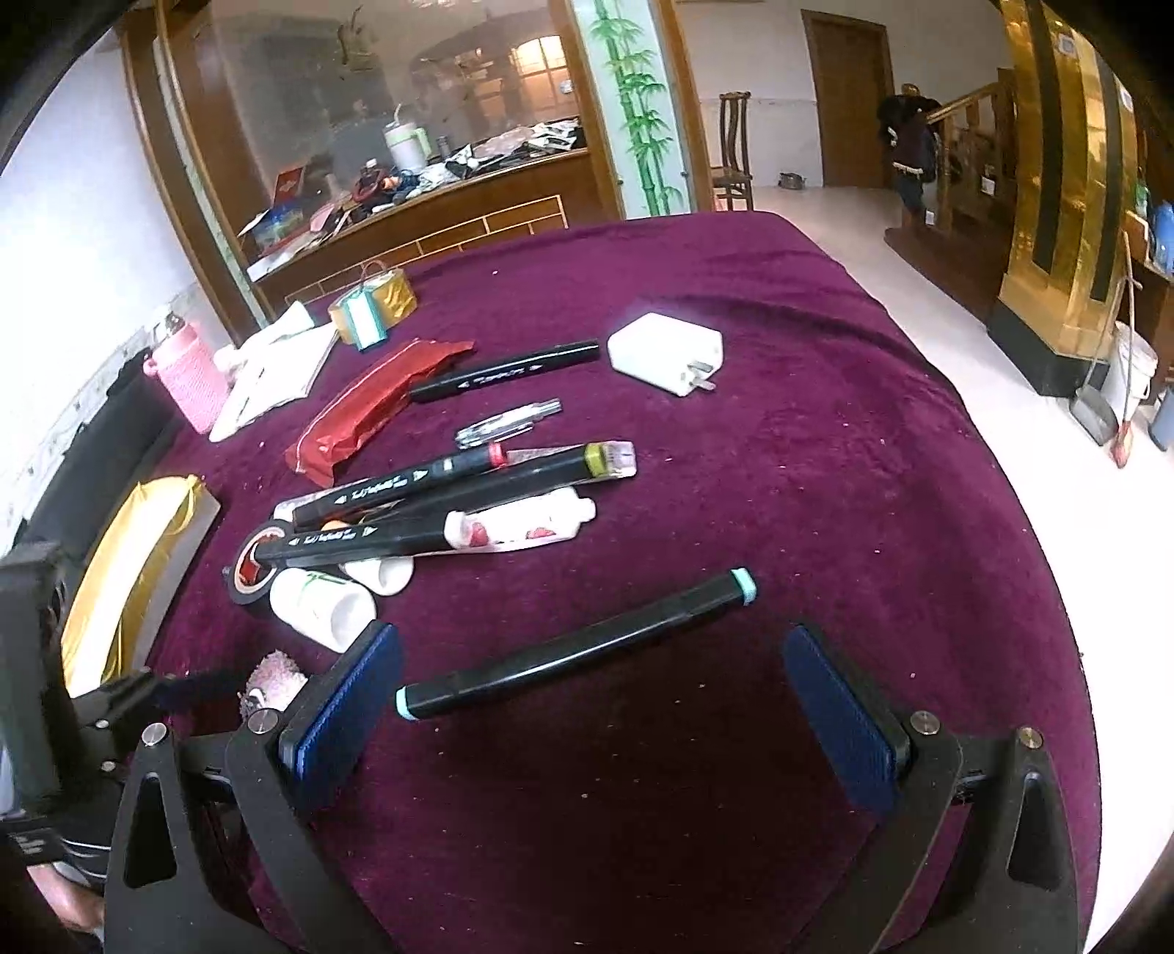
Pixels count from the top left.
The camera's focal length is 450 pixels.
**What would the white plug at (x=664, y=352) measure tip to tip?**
approximately 0.072 m

